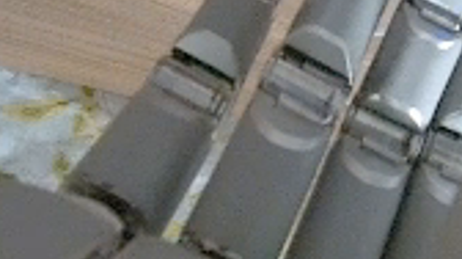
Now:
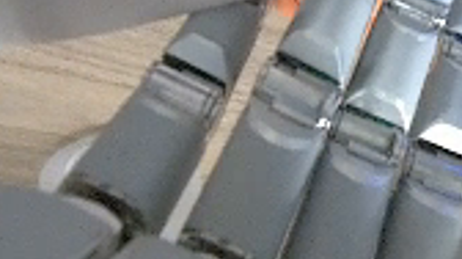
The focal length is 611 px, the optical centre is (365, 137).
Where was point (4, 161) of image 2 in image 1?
out of view
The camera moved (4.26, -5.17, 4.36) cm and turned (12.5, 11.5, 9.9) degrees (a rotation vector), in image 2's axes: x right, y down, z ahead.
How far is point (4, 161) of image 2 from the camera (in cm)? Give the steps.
Same point in image 1: out of view, so can't triangulate
Estimated depth ≈ 25.7 cm
